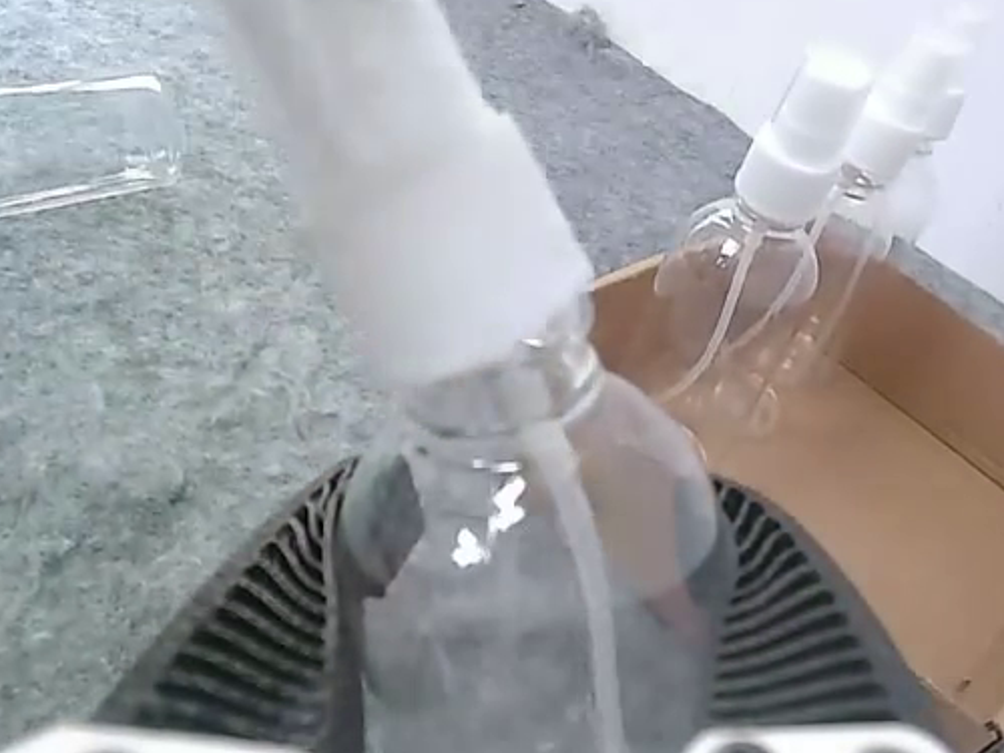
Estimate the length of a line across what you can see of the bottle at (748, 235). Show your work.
True span ~ 3.8 cm
Edges: (691, 217), (813, 256)
Apparent span = sqrt((813 - 691)**2 + (256 - 217)**2) = 128 px
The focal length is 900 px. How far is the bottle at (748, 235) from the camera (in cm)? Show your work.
Depth = focal length * true span / apparent span = 900 * 3.8 / 128 = 26.7 cm
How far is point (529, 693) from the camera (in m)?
0.10
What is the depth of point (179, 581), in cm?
23.2
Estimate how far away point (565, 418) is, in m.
0.09
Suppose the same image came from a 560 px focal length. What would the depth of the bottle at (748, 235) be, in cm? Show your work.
Depth = focal length * true span / apparent span = 560 * 3.8 / 128 = 16.6 cm
